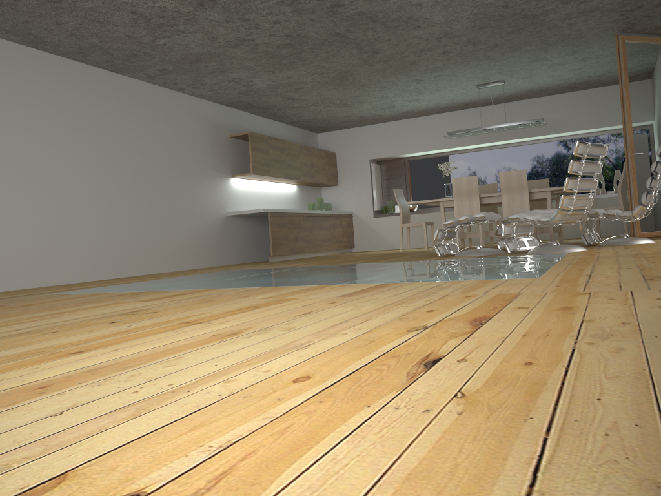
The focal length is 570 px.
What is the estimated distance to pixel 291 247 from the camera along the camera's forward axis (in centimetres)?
908

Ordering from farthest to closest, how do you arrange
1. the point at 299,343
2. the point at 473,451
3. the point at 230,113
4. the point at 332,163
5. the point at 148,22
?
the point at 332,163, the point at 230,113, the point at 148,22, the point at 299,343, the point at 473,451

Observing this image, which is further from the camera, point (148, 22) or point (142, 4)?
point (148, 22)

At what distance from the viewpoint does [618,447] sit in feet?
2.17

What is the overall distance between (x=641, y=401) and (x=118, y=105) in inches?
274

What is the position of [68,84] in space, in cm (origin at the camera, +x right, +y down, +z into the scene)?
(-286, -160, 624)

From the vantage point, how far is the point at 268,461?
69 cm

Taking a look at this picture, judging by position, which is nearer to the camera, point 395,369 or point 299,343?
point 395,369

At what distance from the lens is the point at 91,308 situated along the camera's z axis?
296cm

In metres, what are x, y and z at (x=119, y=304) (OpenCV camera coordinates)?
(-1.13, 0.40, 3.07)

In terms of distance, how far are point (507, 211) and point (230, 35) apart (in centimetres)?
428

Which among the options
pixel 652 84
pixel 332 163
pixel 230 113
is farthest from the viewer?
pixel 332 163

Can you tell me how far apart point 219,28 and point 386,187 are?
625cm

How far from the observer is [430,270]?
4058 mm

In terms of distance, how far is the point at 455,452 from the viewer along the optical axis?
68 cm

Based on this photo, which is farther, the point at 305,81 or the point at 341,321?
the point at 305,81

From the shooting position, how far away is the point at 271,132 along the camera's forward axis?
1002 cm

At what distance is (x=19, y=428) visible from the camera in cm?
91

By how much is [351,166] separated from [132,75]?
5213mm

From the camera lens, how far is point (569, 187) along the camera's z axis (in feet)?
16.7

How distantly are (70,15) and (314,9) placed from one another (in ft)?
7.24

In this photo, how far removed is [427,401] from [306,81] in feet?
23.9

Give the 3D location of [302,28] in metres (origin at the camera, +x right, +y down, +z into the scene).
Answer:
(-0.29, -2.07, 5.87)
